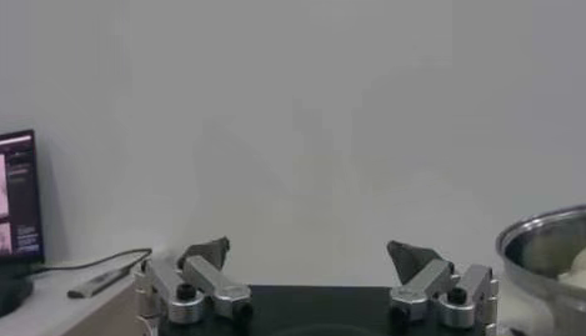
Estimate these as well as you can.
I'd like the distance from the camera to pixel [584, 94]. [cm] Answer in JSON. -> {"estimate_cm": 65.0}
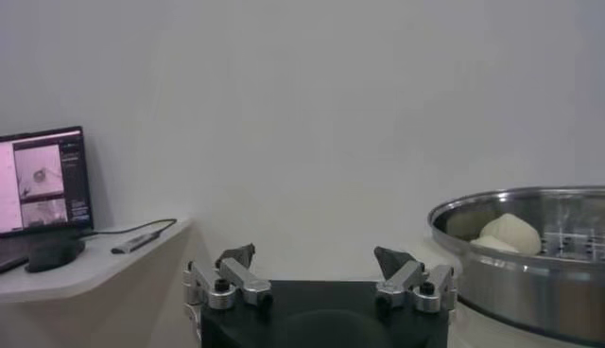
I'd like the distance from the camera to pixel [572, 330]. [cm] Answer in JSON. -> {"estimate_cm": 25.6}
